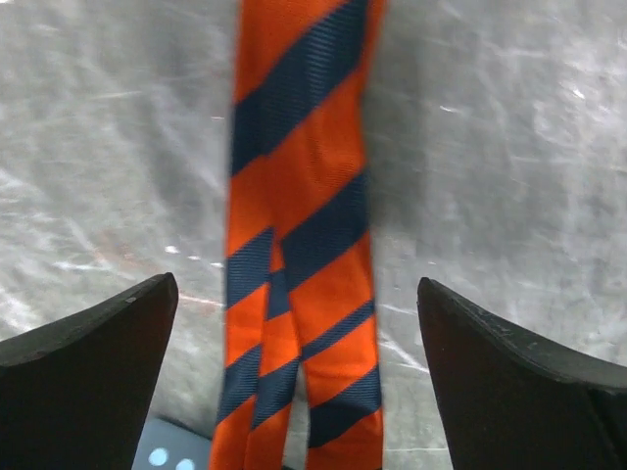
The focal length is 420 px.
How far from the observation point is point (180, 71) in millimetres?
147

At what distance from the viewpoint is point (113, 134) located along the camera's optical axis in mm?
162

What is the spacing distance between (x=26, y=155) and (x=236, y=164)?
0.091 m

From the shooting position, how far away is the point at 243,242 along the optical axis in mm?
171

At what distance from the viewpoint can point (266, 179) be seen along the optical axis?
5.86 inches

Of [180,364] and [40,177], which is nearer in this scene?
[40,177]

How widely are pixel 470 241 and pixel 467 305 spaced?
0.049 meters

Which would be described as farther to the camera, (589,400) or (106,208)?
(106,208)

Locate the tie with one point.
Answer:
(311, 226)

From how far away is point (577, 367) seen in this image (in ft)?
0.244

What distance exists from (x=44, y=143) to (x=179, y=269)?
0.074 m

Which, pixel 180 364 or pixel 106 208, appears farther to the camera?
pixel 180 364

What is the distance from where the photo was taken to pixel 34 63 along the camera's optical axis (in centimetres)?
15.4

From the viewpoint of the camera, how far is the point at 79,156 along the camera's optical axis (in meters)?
0.169

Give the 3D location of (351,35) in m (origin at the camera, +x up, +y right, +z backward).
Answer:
(0.058, 0.011, -0.124)

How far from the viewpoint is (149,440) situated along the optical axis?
8.76 inches

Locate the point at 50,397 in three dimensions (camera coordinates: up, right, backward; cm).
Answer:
(-3.1, -5.0, -7.9)

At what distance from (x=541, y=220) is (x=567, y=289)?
3.2 cm
